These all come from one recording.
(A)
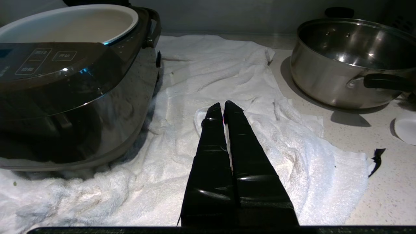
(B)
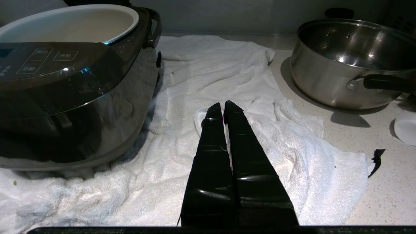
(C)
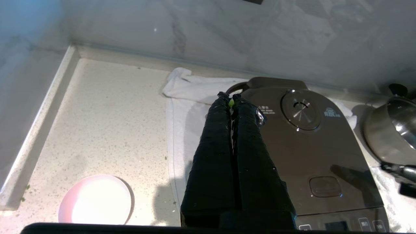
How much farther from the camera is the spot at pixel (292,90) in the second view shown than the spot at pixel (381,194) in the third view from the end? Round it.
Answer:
16 cm
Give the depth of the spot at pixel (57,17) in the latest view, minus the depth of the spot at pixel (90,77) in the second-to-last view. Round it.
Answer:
27 cm
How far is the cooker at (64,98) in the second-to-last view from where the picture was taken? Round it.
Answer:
about 21 cm
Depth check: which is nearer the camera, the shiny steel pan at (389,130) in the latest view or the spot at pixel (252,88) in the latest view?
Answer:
the spot at pixel (252,88) in the latest view
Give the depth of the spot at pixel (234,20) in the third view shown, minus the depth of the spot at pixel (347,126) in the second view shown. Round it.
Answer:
15 cm
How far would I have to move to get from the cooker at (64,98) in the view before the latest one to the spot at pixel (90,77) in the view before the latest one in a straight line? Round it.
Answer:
about 3 cm
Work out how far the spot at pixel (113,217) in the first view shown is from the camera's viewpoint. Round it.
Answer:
about 28 cm
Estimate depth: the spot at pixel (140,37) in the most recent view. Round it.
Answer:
about 59 cm
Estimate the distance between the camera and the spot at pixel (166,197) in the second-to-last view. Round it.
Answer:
about 30 cm
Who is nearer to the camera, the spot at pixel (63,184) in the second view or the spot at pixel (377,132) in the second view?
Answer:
the spot at pixel (63,184) in the second view
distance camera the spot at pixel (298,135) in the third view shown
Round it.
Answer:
about 39 cm
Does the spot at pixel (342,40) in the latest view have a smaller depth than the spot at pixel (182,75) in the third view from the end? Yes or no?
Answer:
no
